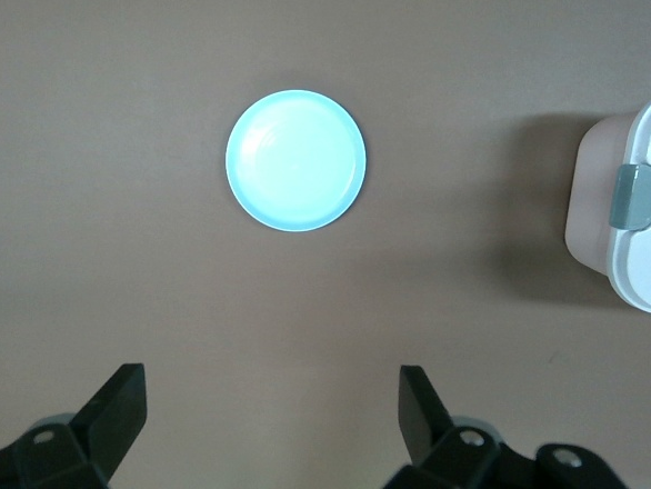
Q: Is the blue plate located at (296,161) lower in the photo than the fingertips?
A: No.
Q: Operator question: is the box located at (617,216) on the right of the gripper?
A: Yes
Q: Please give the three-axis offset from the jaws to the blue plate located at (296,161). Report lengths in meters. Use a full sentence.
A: My fingers reach the blue plate once I move 0.006 m right, 0.113 m up and 0.426 m forward.
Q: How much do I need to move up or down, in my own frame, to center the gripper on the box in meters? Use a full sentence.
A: Relative to where the jaws point in the wrist view, the box is 0.050 m up.
